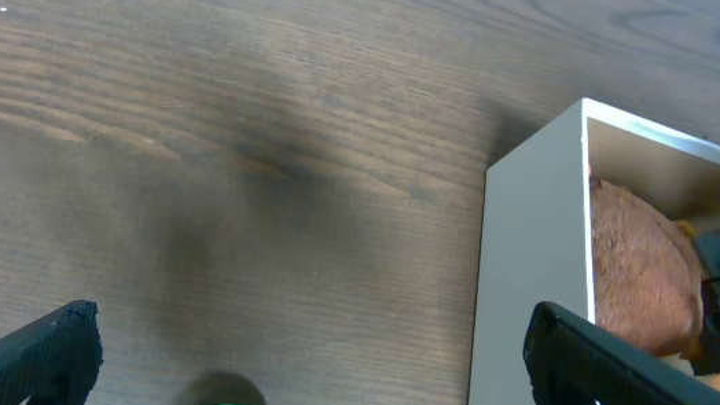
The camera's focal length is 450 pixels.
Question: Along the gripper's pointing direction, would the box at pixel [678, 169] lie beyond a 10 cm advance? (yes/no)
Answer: Yes.

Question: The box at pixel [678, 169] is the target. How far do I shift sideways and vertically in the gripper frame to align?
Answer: Right: 23.7 cm; down: 5.3 cm.

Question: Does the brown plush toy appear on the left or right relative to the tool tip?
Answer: Right.

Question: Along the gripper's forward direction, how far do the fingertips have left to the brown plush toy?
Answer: Around 12.6 cm.

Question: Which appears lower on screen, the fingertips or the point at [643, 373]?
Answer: The point at [643, 373].

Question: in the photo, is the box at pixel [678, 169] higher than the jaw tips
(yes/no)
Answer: Yes.

